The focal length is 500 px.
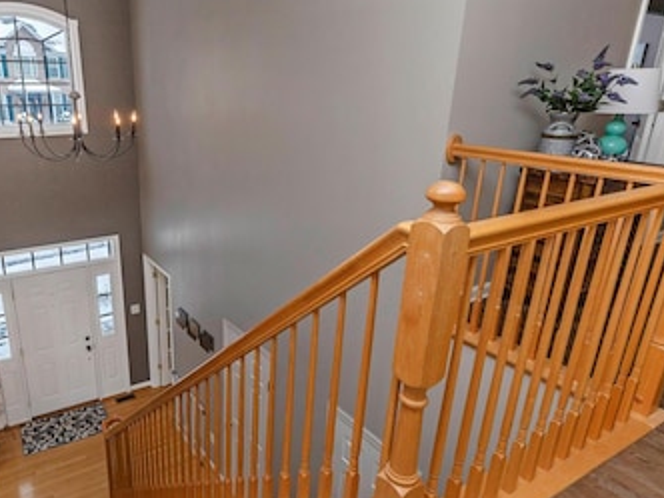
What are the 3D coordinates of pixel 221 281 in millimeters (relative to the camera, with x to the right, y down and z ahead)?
(-1032, 287, 4288)

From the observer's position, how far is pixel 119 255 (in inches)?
223

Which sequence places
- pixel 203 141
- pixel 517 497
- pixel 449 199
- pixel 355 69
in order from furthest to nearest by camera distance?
pixel 203 141
pixel 355 69
pixel 517 497
pixel 449 199

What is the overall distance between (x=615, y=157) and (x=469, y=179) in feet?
3.01

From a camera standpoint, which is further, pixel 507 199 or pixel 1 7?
pixel 1 7

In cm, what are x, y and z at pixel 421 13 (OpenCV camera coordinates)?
(36, -106, 236)

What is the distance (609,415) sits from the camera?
205 cm

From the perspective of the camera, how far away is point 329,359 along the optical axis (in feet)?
10.5

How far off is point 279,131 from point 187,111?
1482 mm

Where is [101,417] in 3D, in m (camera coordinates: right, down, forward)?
(-2.86, 2.06, 5.59)

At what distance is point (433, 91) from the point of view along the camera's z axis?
2.37 meters

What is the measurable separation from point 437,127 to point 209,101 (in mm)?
2262

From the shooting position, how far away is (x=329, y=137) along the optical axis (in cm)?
290

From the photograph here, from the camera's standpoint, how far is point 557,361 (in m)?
1.60

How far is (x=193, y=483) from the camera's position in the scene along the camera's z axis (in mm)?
2637

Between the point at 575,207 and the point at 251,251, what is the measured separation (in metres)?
2.72

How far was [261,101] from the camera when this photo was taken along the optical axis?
3388 mm

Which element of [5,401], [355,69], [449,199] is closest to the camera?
[449,199]

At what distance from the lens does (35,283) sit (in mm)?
5193

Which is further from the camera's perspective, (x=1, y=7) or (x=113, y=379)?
(x=113, y=379)

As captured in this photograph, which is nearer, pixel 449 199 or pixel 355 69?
pixel 449 199

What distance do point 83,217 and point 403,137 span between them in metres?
4.22

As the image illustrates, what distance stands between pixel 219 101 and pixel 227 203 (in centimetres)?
81
